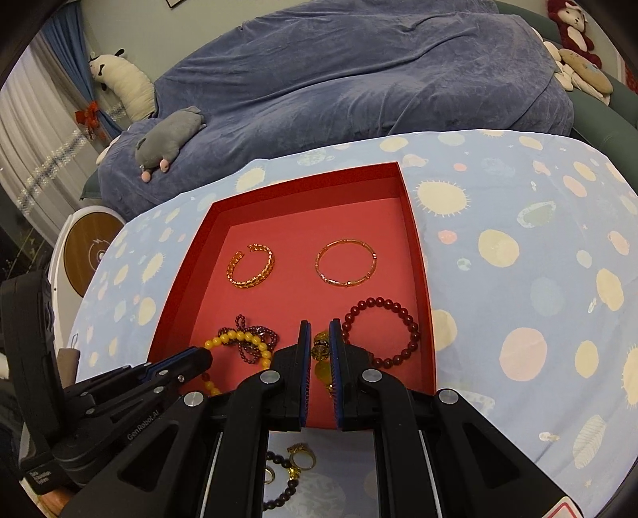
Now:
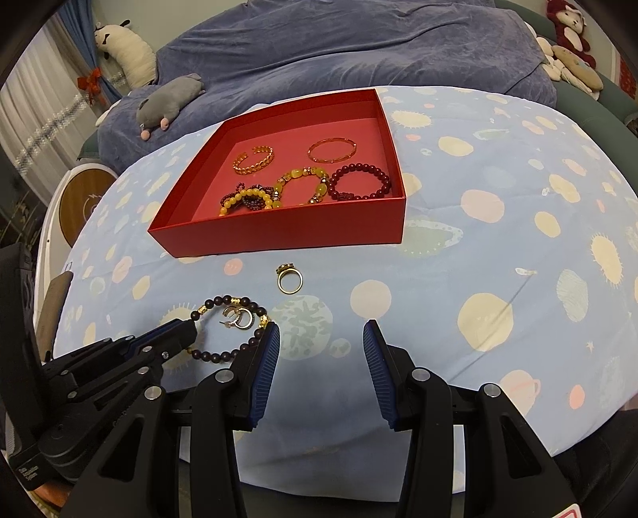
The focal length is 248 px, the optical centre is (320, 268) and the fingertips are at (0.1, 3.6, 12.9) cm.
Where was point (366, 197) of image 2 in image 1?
[388, 362]
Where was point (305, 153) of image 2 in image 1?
[312, 263]
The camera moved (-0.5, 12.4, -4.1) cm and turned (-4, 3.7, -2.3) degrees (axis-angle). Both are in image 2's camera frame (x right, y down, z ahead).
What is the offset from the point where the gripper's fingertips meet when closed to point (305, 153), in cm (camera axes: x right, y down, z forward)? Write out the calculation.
Match in image 1: (312, 263)
Lens distortion: too large to triangulate
Depth ≈ 29.6 cm
Right of the camera ≈ -2.0 cm
Down from the camera ≈ -14.9 cm
Offset = (right, down, depth) − fingertips = (-2.0, -14.9, 29.6) − (0.1, 3.6, 12.9) = (-2.1, -18.5, 16.7) cm
Would the fingertips close on that exact spot? no
